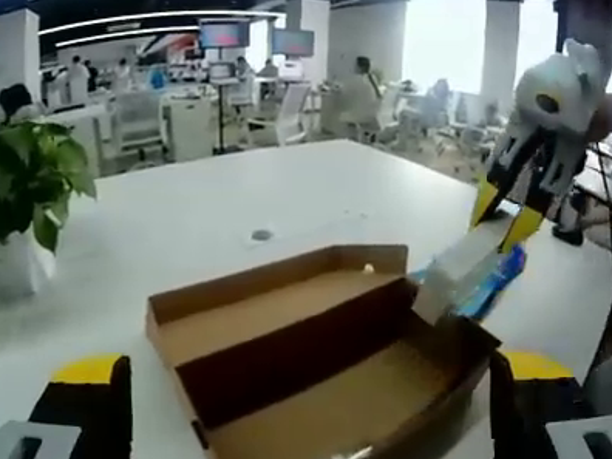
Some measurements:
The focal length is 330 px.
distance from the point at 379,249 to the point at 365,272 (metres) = 0.04
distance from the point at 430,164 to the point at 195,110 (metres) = 2.74
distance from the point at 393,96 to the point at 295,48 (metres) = 1.32
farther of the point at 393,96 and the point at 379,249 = point at 393,96
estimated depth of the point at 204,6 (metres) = 5.29
